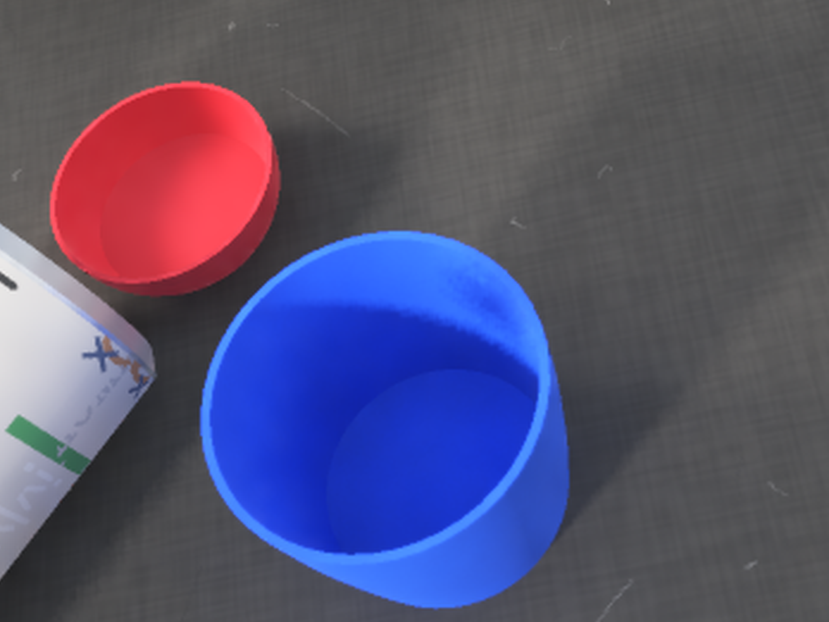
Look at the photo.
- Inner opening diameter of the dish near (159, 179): 5.0 cm
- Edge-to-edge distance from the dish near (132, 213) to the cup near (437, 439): 4.1 cm
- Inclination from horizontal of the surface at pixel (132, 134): 70°
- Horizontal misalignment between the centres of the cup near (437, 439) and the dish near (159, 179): 9.4 cm
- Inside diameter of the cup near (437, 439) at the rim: 5.5 cm
